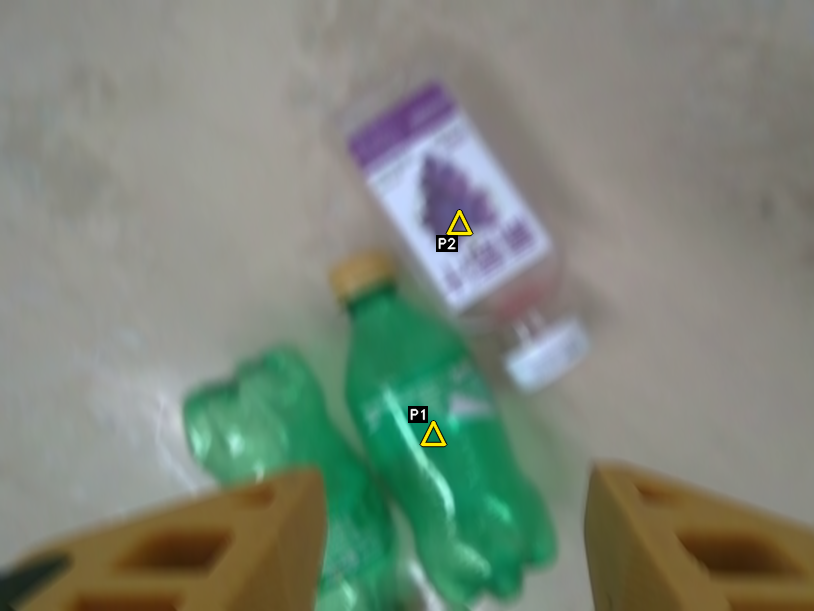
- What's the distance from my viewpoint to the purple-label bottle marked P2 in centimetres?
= 26.7
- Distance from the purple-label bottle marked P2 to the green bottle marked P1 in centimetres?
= 9.2
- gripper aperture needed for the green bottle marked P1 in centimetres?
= 5.9
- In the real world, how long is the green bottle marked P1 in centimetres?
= 15.8
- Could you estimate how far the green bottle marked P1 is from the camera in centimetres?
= 24.5
